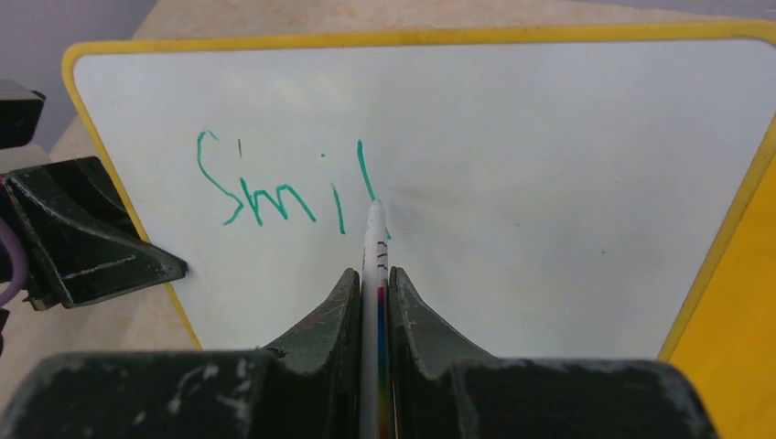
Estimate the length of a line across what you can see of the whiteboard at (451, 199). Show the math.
Actual span ~ 34.3 cm
Endpoints: (131, 202), (733, 198)
Apparent span = sqrt((733 - 131)**2 + (202 - 198)**2) = 602 px
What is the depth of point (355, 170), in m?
0.216
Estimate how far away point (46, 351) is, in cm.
43.3
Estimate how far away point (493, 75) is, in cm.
17.4
